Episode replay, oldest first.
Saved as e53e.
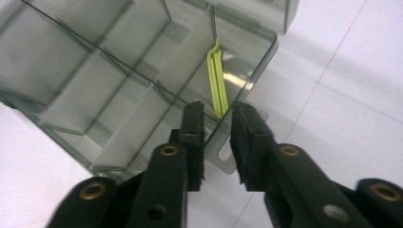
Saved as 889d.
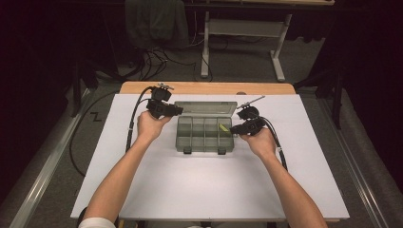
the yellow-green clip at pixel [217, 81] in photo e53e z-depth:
154 millimeters
